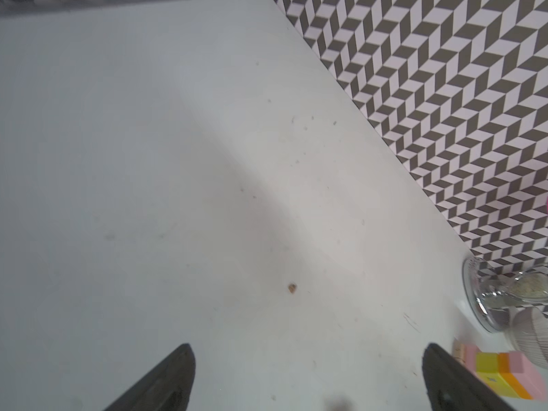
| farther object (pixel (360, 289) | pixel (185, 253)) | pixel (360, 289) |
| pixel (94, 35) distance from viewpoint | 26.6 centimeters |
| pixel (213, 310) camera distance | 20.5 centimeters |
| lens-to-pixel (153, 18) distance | 31.0 centimeters |
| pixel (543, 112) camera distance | 33.3 centimeters |
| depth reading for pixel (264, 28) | 42.0 centimeters |
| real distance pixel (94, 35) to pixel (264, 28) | 25.6 centimeters |
